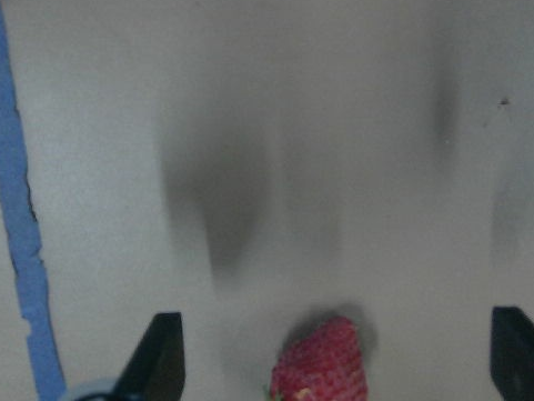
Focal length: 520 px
The gap between the jaw tips and the strawberry seen at column 321, row 368 is about 1.5 cm.
